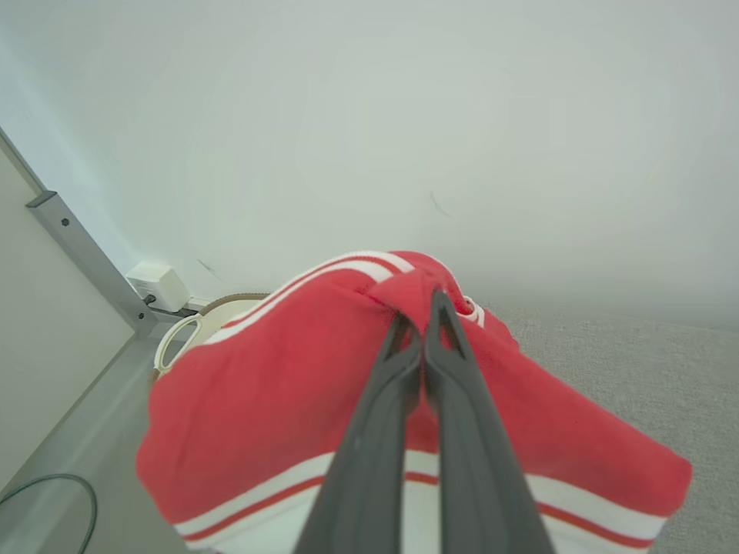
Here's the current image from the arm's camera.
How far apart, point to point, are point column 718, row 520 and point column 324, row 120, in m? 0.430m.
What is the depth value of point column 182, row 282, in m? 0.705m.
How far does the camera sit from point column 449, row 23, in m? 0.293m.
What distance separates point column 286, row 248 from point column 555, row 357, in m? 0.386m.
